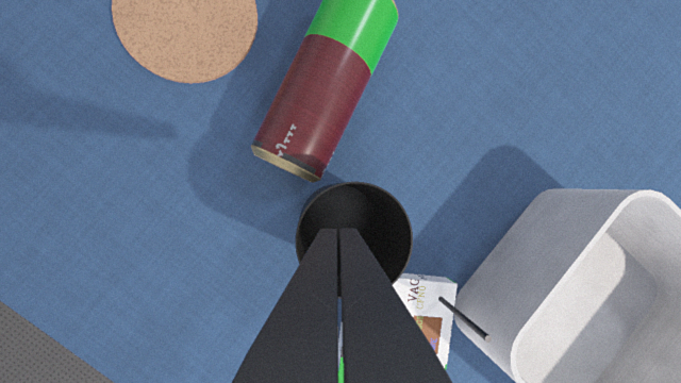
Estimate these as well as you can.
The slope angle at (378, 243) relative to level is 89°.
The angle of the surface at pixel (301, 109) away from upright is 81°.
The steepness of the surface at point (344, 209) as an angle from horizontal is 0°.
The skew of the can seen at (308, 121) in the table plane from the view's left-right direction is 64°.
